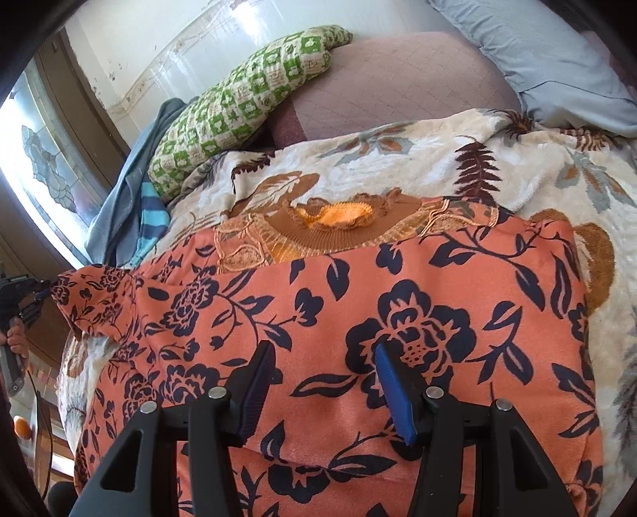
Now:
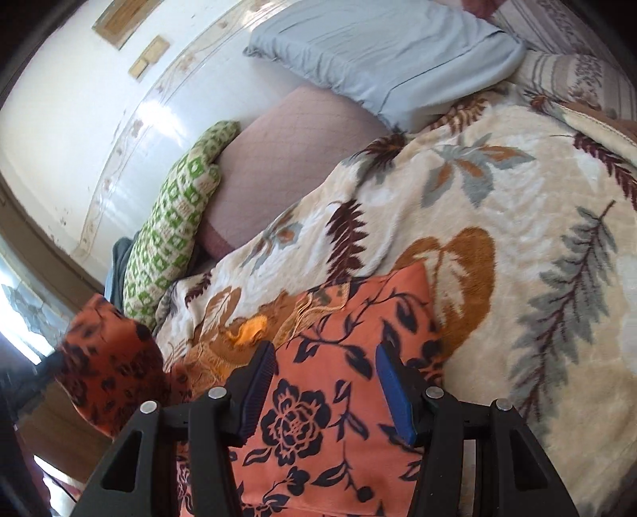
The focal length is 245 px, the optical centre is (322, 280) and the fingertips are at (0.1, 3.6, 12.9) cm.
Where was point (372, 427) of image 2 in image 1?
[540, 367]
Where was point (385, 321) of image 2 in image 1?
[556, 257]
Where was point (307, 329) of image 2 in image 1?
[454, 232]
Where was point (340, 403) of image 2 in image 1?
[497, 331]
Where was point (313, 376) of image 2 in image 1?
[457, 288]
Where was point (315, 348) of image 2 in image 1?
[467, 256]
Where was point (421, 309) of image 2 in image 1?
[577, 264]
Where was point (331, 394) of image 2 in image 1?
[482, 318]
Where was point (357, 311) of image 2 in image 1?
[526, 235]
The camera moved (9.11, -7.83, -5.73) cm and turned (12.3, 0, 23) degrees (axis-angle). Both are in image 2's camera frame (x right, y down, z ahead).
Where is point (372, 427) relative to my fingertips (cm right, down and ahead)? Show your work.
Same point in image 1: (540, 367)
Lens distortion: too large to triangulate
Estimated depth ≈ 13.1 cm
Right of the camera ≈ 3.1 cm
Down from the camera ≈ 9.2 cm
From the fingertips = (right, down, depth) − fingertips = (3.1, 9.2, 13.1) − (0.1, 3.6, 12.9) = (3.0, 5.6, 0.2) cm
Would the fingertips close on that exact spot? no
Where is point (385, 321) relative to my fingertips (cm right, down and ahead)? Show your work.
Same point in image 1: (556, 257)
Lens distortion: too large to triangulate
Estimated depth ≈ 16.6 cm
Right of the camera = (x − centre x) × depth / focal length = (385 − 322) × 16.6 / 245 = 4.3 cm
Down from the camera = (y − centre y) × depth / focal length = (321 − 280) × 16.6 / 245 = 2.8 cm
From the fingertips = (right, down, depth) − fingertips = (4.3, 2.8, 16.6) − (0.1, 3.6, 12.9) = (4.2, -0.8, 3.7) cm
Would the fingertips close on that exact spot? no
